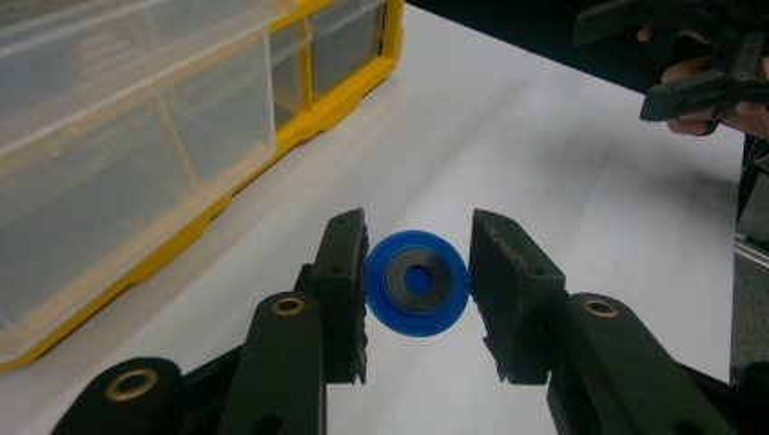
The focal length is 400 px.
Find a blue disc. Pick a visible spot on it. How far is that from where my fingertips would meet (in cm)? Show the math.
Where the fingertips would meet: pixel (418, 243), depth ≈ 11.4 cm
Blue disc: pixel (418, 270), depth ≈ 9.1 cm
Ahead = object depth − fingertip depth = 9.1 − 11.4 = -2.3 cm
Right of the fingertips ≈ -0.2 cm
Down from the fingertips ≈ 0.5 cm
Total distance = √(ahead² + right² + down²) = √((-2.3)² + (-0.2)² + 0.5²) = 2.4 cm
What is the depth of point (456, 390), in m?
0.235
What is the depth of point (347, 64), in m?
0.363
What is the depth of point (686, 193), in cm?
36.2
